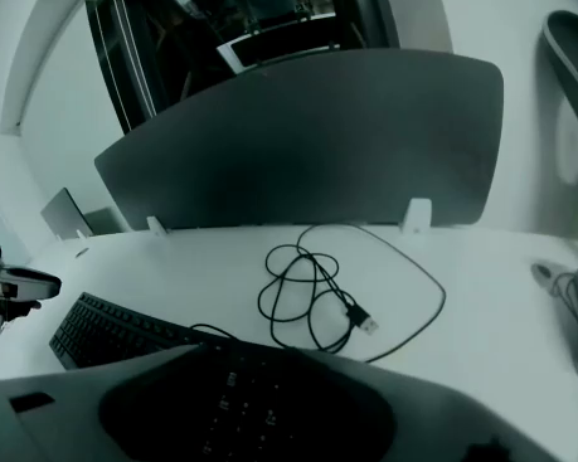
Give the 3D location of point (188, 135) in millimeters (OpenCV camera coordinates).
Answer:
(-161, -166, 275)

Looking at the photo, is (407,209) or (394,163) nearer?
(394,163)

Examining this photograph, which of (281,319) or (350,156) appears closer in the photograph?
(281,319)

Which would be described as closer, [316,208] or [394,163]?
[394,163]

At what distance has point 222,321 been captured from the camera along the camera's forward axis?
0.659ft

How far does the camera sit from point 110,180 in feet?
1.17

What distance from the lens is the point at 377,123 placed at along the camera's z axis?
229 millimetres

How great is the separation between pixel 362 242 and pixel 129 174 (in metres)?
0.50

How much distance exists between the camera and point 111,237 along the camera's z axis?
0.51m

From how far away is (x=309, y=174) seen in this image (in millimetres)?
287

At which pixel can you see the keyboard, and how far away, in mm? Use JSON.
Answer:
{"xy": [115, 326], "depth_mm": 162}

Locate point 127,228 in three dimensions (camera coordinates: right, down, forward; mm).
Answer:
(-789, -32, 732)

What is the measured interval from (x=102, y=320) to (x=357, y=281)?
359mm

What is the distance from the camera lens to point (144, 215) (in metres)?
0.41

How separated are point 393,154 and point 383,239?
128mm

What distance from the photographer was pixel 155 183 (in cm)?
34.2

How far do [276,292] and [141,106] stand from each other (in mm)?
796

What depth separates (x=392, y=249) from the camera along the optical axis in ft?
0.91
